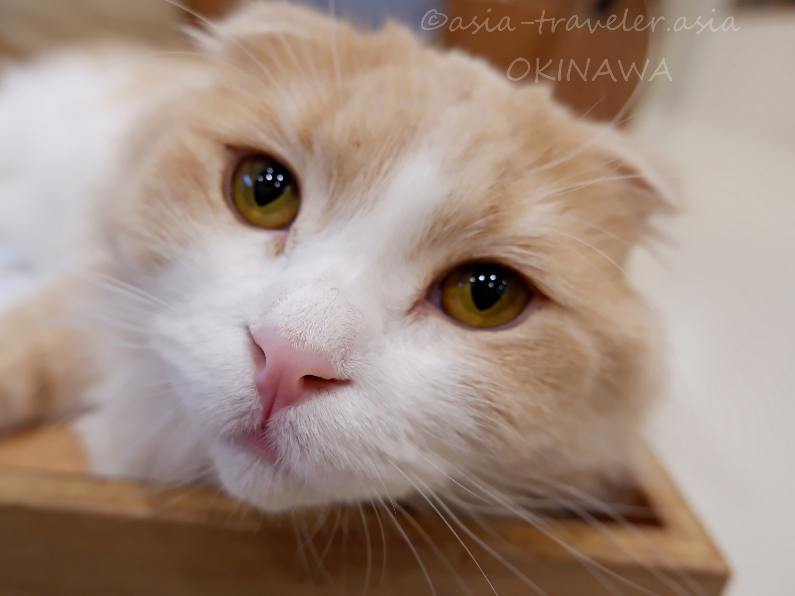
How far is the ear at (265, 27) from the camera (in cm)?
17.4
